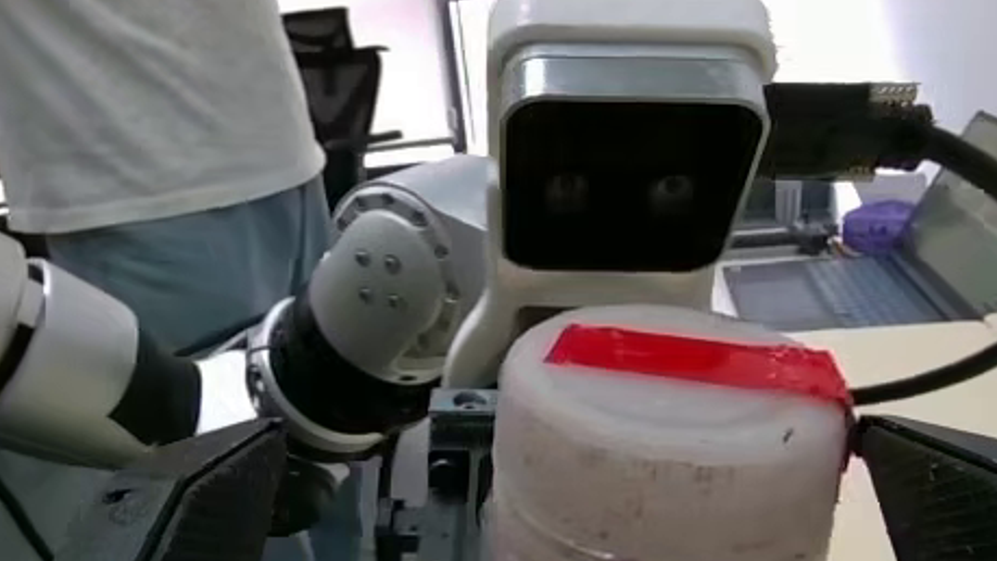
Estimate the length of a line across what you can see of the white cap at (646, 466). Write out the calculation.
True size ≈ 3.6 cm
Edges: (497, 441), (835, 498)
Size in pixels = √((835 - 497)² + (498 - 441)²) = 343 px
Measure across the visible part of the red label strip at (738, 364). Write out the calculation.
True size ≈ 3.3 cm
Edges: (558, 337), (843, 381)
Size in pixels = √((843 - 558)² + (381 - 337)²) = 288 px
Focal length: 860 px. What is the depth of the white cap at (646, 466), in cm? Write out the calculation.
Distance from the camera = focal length × true size / size in pixels = 860 × 3.6 / 343 = 9.0 cm
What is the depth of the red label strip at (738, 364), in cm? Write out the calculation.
Distance from the camera = focal length × true size / size in pixels = 860 × 3.3 / 288 = 9.9 cm
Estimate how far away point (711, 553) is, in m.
0.084
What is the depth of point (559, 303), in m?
0.156
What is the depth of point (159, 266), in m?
0.903
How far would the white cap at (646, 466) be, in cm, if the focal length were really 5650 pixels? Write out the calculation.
Distance from the camera = focal length × true size / size in pixels = 5650 × 3.6 / 343 = 59.3 cm
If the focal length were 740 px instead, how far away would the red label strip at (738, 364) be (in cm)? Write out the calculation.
Distance from the camera = focal length × true size / size in pixels = 740 × 3.3 / 288 = 8.5 cm
